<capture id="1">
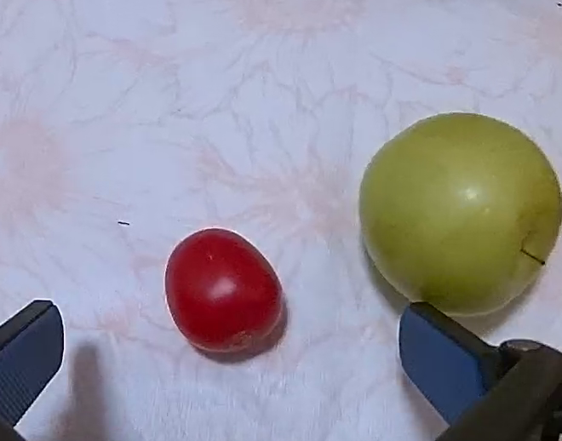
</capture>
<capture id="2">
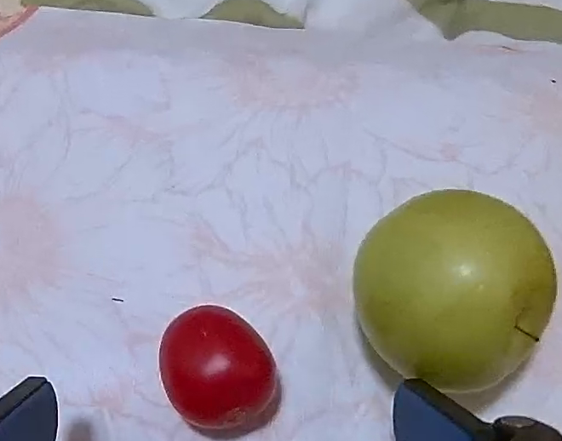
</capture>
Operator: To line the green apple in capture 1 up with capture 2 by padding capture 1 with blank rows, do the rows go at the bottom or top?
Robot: top
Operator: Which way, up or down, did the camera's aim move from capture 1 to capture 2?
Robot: up
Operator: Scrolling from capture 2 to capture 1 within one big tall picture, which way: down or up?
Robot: down
